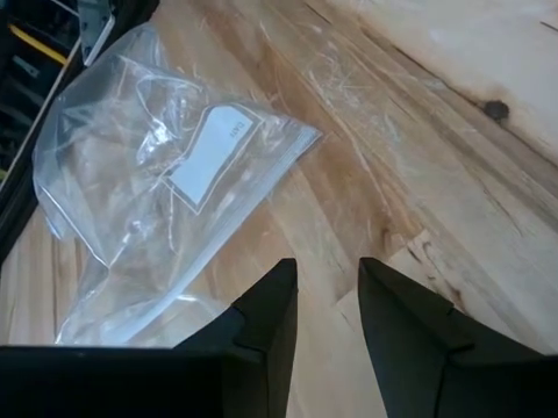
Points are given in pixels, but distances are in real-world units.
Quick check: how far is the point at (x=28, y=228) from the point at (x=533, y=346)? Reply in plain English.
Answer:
A straight line from the point at (x=28, y=228) to the point at (x=533, y=346) would be 45.8 cm long.
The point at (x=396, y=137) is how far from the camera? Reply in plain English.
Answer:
The point at (x=396, y=137) is at a depth of 13.1 cm.
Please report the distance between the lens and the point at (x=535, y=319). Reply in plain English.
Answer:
From the look of it, the point at (x=535, y=319) is 9.1 cm from the camera.
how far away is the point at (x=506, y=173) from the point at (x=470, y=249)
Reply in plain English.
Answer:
The distance of the point at (x=470, y=249) from the point at (x=506, y=173) is about 2.3 cm.
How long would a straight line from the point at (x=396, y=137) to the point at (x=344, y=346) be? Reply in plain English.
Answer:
Measured in 3D, the distance from the point at (x=396, y=137) to the point at (x=344, y=346) is 7.3 cm.
